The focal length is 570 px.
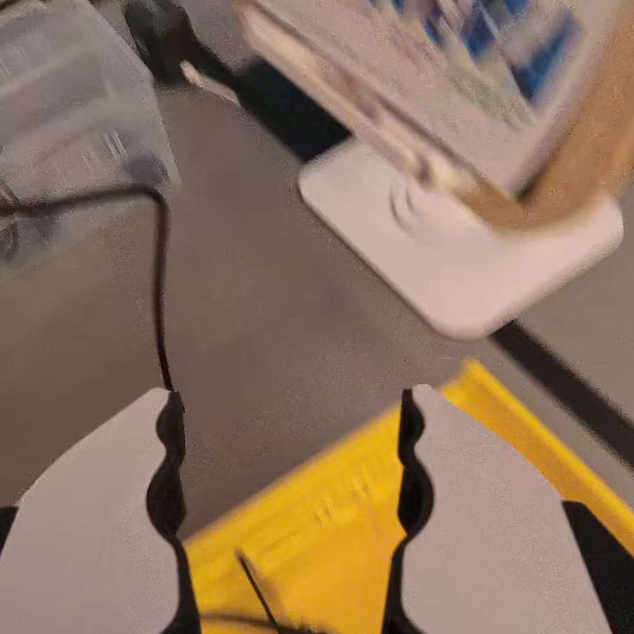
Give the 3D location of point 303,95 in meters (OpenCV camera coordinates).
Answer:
(-0.014, -0.208, 0.611)

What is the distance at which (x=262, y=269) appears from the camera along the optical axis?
47.7cm

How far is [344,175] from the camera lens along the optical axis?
524 mm

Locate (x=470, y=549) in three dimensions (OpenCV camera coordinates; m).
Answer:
(0.023, 0.035, 0.079)

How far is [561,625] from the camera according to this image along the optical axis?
6.7 centimetres

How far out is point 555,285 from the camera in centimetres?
42.2

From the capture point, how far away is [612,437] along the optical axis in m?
0.345

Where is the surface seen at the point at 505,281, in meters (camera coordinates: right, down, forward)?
(0.136, -0.020, 0.426)

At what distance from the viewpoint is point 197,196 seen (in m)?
0.546

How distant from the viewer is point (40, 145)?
18.17 inches

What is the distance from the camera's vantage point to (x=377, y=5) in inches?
12.88

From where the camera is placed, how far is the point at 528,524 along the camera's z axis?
0.276 feet
